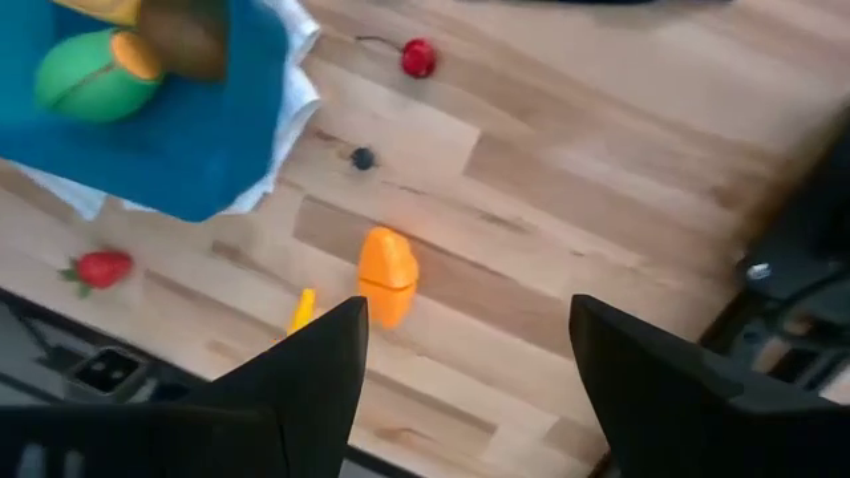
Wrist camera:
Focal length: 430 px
Prompt: If grasping right here misses the green fruit @ 98,77, was the gripper too far to the left or right in the camera view? Return JSON.
Response: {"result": "right"}

Prompt: Which way, left or right in the camera's view, would the small red cherry @ 417,52 move if kicked on the side turned away from the green fruit @ 98,77? Return JSON.
Response: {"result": "left"}

